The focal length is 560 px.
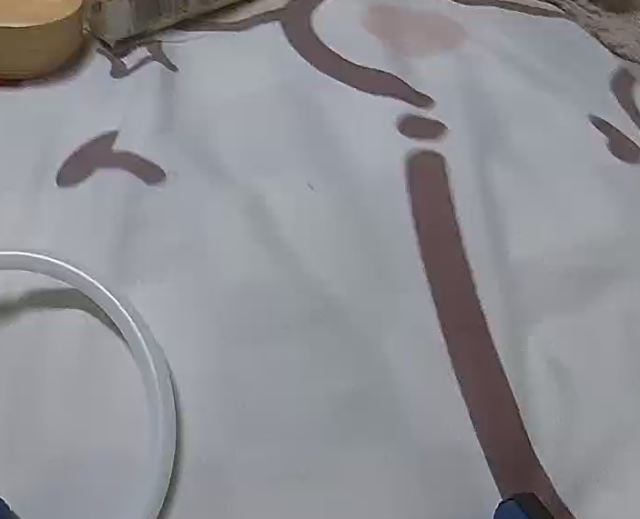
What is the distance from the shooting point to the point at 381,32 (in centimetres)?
20.0

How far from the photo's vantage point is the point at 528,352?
0.119 m

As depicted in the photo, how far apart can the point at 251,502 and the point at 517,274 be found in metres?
0.082

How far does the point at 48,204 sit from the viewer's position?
13.7cm

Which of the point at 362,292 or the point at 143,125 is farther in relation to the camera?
the point at 143,125

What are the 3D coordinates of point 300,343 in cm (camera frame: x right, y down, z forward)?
(-0.4, 1.7, 11.7)

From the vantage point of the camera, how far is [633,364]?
11.9cm

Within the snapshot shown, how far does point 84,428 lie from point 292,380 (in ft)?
0.142

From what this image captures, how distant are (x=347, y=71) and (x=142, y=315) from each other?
0.109 metres

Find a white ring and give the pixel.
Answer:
[6,432]

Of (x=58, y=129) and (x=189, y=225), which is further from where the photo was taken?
(x=58, y=129)

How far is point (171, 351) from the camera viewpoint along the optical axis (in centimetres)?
11.3

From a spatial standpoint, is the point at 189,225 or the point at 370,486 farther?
the point at 189,225

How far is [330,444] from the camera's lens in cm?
10.3

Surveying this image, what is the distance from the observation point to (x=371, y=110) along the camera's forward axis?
16.7 centimetres

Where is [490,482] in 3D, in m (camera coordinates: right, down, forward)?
(0.034, 0.042, 0.100)

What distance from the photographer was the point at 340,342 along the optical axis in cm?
11.7

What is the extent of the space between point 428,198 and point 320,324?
0.048 m
